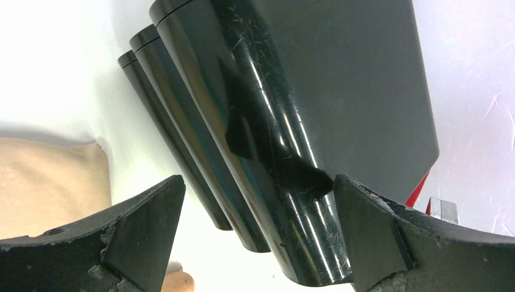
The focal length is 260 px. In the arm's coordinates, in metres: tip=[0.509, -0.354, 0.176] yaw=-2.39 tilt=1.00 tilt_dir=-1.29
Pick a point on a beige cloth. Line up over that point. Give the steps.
Beige cloth: pixel (54, 177)
Spot straight below the gripper: (258, 179)
Error right in the image: about -0.100 m
Error up in the image: about -0.006 m
Image right, in the arm's axes = (cos(yaw), sin(yaw)) = (cos(-2.39), sin(-2.39)) = (-0.731, -0.683)
Image up, in the arm's axes = (-sin(yaw), cos(yaw)) = (0.683, -0.731)
Move = error right * image right + error up * image up = -0.100 * (-0.731, -0.683) + (-0.006) * (0.683, -0.731) = (0.069, 0.073) m
Goal = tip + move = (0.509, -0.354) + (0.069, 0.073) = (0.578, -0.281) m
Distance to move = sqrt(0.069^2 + 0.073^2) = 0.100 m
Already lined up (within 0.02 m)? 0.100 >= 0.02, so no
